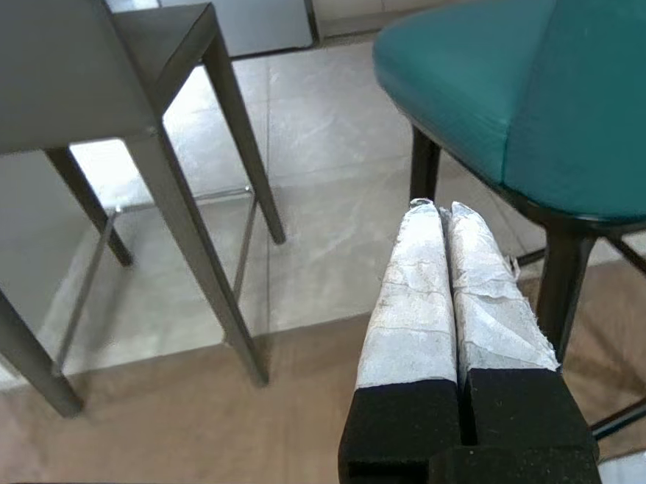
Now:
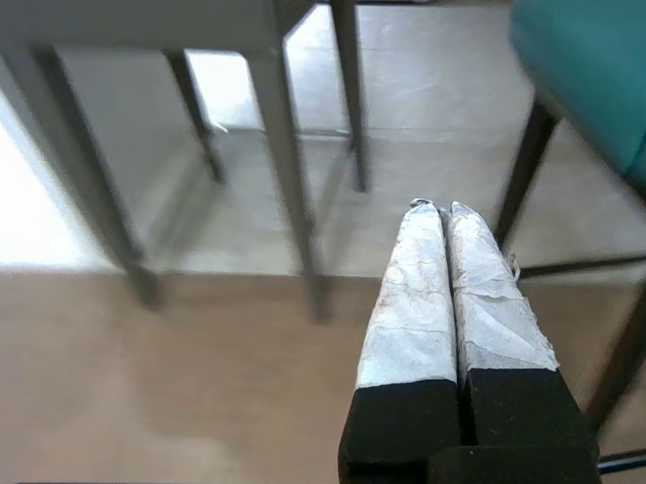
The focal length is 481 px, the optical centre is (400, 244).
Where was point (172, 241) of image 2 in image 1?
[84, 337]
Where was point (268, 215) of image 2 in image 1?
[186, 287]
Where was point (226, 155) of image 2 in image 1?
[129, 235]
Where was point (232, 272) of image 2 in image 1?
[158, 354]
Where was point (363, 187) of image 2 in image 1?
[278, 238]
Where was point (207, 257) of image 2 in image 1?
[127, 345]
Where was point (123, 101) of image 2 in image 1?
[1, 202]
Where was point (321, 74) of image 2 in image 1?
[216, 134]
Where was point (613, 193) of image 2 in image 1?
hidden
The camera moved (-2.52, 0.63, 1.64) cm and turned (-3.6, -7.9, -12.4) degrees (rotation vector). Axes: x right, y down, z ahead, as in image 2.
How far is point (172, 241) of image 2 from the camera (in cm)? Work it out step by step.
Same point in image 1: (84, 337)
Lens distortion: small
Without the rotation = (84, 337) rotated by (3.6, 7.9, 12.4) degrees = (165, 243)
Shift in x = 165 − 172 = -7 px, too small to triangulate
Depth ≈ 107.8 cm
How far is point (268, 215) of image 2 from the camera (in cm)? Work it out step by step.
Same point in image 1: (186, 287)
Lens distortion: small
Without the rotation = (186, 287) rotated by (3.6, 7.9, 12.4) degrees = (260, 218)
Shift in x = 260 − 268 = -8 px, too small to triangulate
Depth ≈ 115.2 cm
